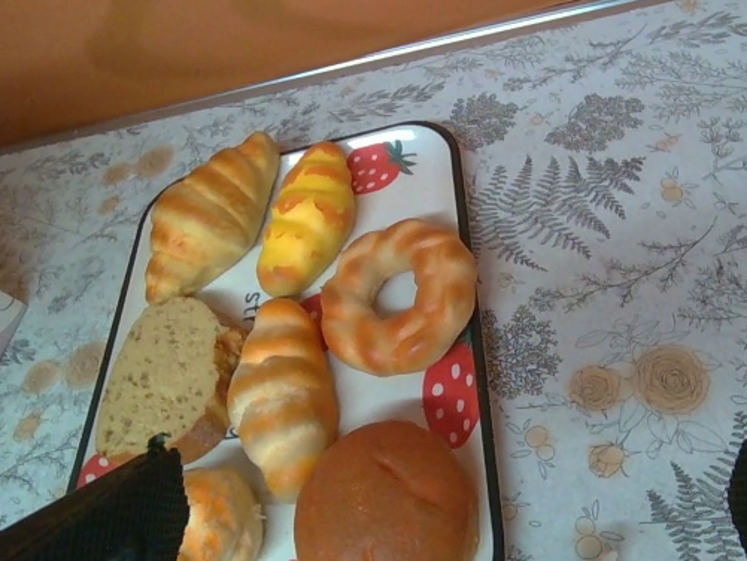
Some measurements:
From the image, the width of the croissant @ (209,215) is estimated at 69 mm.
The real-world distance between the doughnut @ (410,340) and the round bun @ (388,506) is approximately 97 mm.
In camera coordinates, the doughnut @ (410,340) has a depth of 334 mm.
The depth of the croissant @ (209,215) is 406 mm.
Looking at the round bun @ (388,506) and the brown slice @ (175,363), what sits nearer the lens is the round bun.
